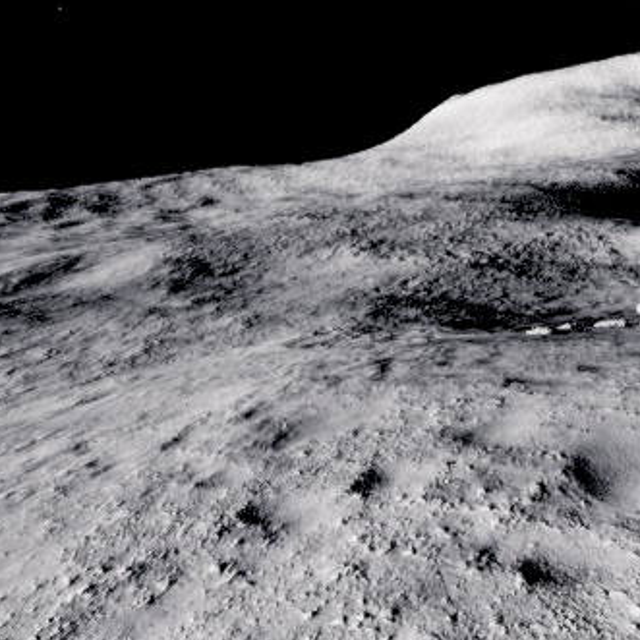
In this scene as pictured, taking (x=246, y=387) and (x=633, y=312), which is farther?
(x=633, y=312)

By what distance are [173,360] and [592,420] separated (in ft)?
76.4

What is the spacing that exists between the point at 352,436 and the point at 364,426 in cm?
32

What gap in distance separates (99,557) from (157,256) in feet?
237

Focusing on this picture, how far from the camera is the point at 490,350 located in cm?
1155

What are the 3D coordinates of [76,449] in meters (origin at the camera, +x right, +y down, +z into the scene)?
(-3.82, 2.02, 10.70)

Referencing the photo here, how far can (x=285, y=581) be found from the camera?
431cm

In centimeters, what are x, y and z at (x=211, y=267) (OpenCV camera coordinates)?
(-1068, -556, 6478)

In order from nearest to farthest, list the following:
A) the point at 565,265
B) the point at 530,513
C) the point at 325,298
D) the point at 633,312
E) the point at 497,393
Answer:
the point at 530,513
the point at 497,393
the point at 633,312
the point at 325,298
the point at 565,265

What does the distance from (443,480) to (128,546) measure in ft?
9.02

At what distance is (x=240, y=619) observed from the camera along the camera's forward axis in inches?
157

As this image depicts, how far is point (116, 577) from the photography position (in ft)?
16.9

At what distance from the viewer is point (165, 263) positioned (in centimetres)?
6953

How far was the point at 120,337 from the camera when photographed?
37630mm

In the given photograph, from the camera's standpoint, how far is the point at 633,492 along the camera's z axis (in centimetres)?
417

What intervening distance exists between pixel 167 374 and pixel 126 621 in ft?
60.4

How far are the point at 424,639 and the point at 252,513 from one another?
8.83 ft

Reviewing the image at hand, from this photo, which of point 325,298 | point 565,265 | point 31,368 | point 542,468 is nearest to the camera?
point 542,468

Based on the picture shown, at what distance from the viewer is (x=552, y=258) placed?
48259 mm

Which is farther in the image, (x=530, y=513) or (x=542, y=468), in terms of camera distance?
(x=542, y=468)

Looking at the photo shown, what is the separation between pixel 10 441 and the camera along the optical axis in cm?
1374

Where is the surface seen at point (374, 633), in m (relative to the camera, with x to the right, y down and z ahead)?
(0.31, 1.66, 3.45)

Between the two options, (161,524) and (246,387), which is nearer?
(161,524)
